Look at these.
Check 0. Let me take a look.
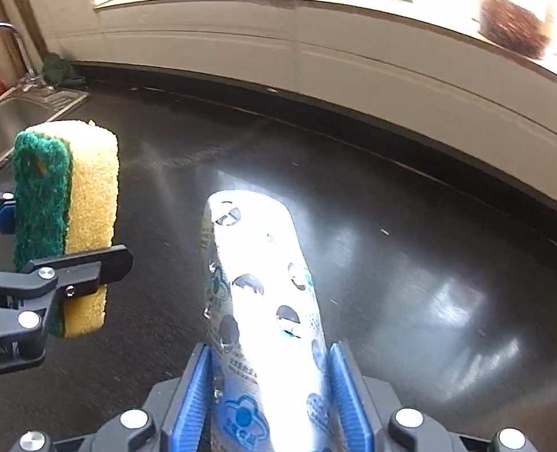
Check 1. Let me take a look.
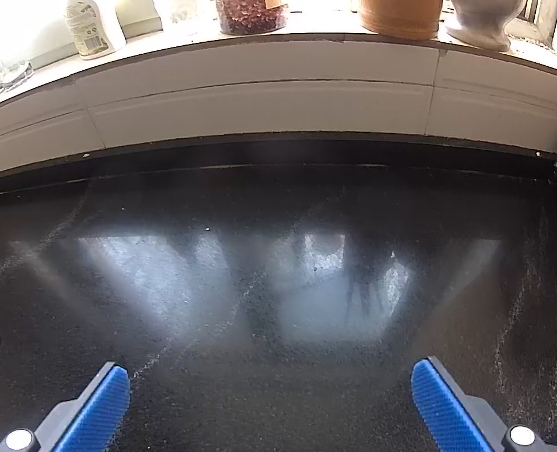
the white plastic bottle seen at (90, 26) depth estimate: 34.7 centimetres
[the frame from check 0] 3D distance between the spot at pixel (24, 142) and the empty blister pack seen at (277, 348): 15.1 centimetres
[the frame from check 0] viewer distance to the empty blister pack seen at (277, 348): 10.1 centimetres
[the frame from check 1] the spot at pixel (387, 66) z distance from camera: 35.4 centimetres
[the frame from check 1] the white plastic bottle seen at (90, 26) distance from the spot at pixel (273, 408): 48.0 centimetres
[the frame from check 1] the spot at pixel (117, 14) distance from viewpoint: 37.9 centimetres
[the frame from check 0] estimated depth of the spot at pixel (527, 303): 27.8 centimetres
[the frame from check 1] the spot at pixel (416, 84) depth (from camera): 36.7 centimetres
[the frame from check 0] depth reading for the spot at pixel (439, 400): 23.1 centimetres
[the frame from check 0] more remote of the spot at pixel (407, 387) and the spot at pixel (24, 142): the spot at pixel (407, 387)
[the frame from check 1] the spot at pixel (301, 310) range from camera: 32.2 centimetres
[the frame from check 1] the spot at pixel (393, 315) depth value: 31.0 centimetres
